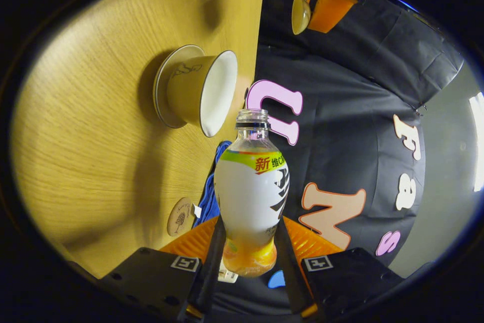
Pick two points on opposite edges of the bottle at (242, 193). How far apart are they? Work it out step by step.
Real span ≈ 5.7 cm
Edge pixels: (215, 193), (287, 193)
Apparent span = 287 - 215 = 72 px
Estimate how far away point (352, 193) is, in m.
0.621
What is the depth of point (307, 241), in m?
0.101
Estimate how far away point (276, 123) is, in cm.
76.6
